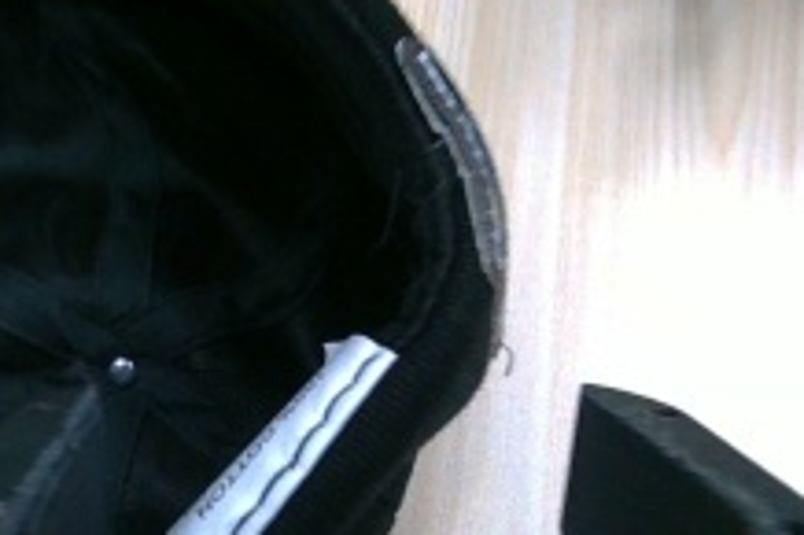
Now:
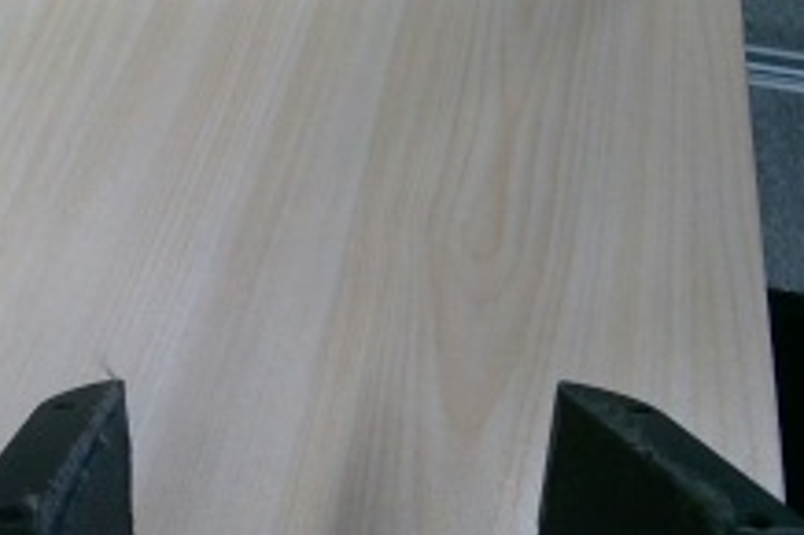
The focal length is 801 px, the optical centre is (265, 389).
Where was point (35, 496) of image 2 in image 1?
on the gripper
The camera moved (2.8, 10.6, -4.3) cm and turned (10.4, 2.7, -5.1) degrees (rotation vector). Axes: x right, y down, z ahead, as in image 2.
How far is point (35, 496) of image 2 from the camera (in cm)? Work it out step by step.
In image 1: it moves with the camera, so can't triangulate
Estimated depth ≈ 7.5 cm
